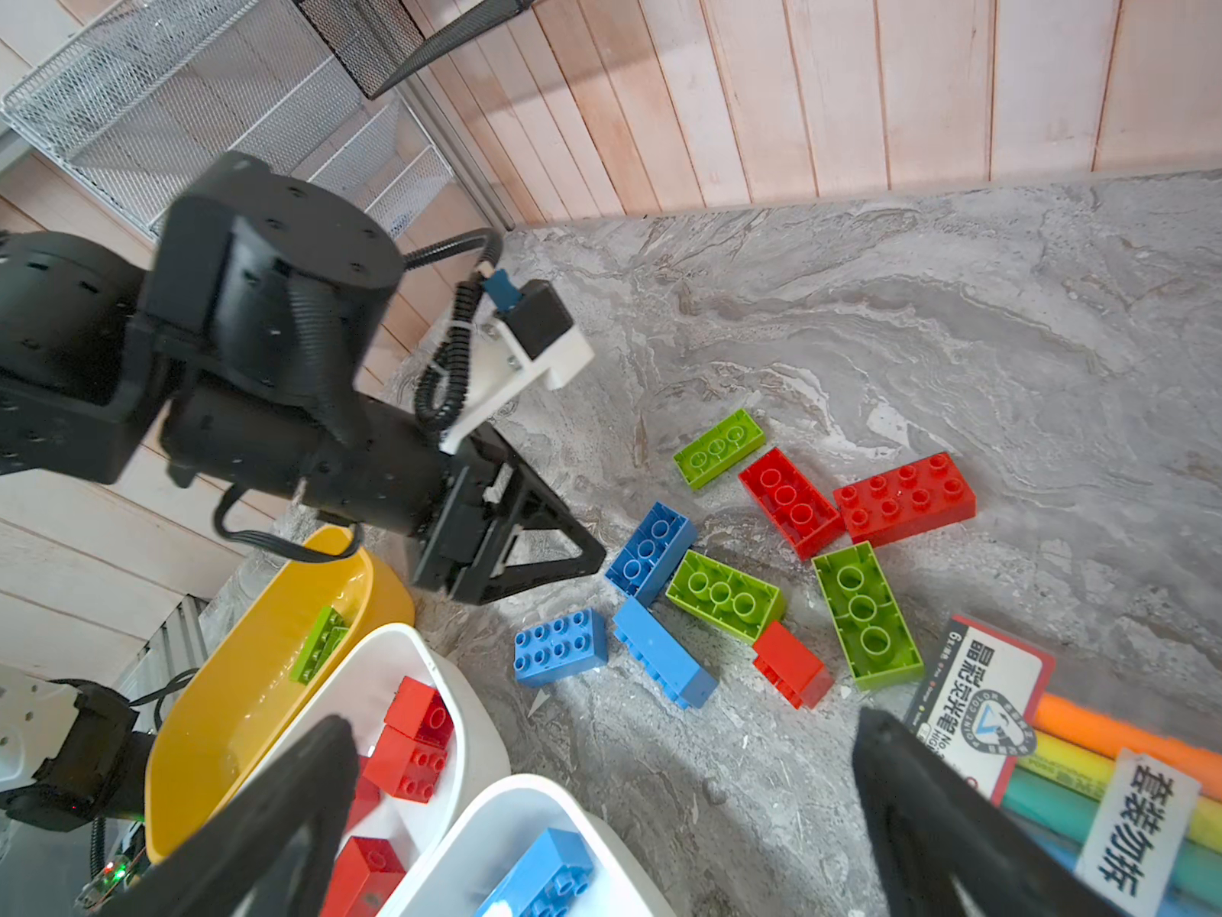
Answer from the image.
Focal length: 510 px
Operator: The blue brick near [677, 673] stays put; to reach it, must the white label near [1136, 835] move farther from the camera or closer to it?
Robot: Farther.
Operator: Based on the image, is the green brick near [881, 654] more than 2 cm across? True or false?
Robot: True.
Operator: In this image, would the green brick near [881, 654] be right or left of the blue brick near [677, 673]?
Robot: Right.
